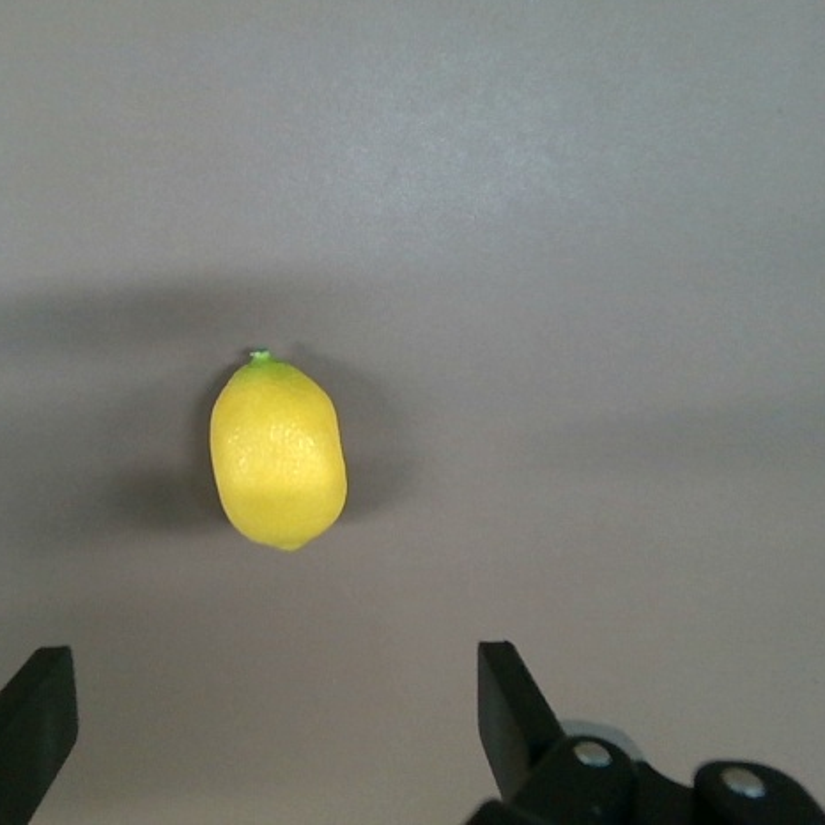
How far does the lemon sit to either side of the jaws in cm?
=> 0.9 centimeters to the left
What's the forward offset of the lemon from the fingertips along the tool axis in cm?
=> Approx. 13.4 centimeters
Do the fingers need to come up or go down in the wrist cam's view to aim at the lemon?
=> Up
